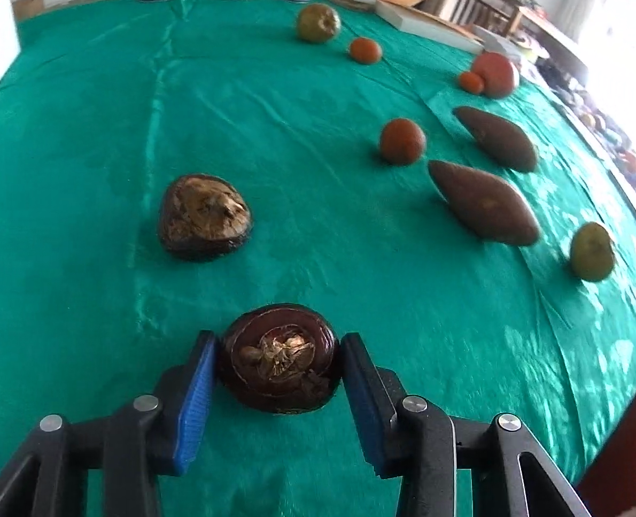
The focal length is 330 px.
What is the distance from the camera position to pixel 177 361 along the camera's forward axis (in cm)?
11.6

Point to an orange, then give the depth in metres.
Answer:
[402,140], 0.195 metres

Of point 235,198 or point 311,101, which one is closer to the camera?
point 235,198

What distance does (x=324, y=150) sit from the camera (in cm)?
20.3

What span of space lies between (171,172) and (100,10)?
39.3cm

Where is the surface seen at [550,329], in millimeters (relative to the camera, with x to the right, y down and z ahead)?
(157, 47, 177)

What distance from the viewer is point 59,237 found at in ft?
0.41

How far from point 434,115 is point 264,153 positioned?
0.18 meters

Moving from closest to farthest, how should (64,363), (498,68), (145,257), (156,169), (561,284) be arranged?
1. (64,363)
2. (145,257)
3. (156,169)
4. (561,284)
5. (498,68)

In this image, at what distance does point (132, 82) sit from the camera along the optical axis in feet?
0.66

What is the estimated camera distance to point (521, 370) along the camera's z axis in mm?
155

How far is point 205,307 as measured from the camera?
13.0 cm

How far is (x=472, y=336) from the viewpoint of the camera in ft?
0.52

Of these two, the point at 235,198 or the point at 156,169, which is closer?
the point at 235,198

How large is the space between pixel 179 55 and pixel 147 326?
24.7 centimetres

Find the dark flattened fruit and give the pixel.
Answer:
(279, 363)

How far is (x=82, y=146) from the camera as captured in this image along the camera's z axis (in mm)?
157

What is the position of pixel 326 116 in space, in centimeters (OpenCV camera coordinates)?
(0.8, -10.3, 22.6)

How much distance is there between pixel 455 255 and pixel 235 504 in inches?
6.65
